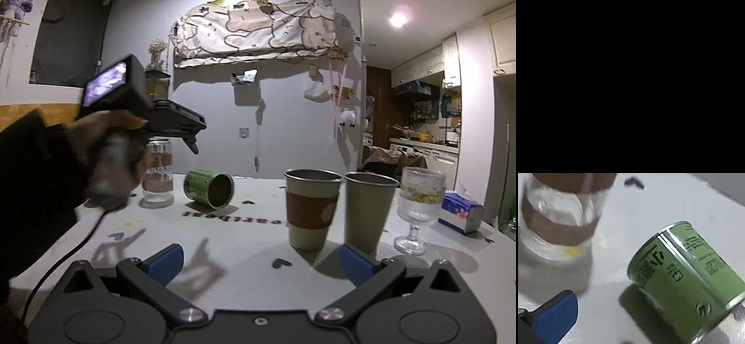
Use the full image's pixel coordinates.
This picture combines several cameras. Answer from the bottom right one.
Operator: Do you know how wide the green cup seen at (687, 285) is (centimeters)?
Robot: 8.6cm
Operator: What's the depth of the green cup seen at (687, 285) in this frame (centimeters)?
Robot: 22.0cm
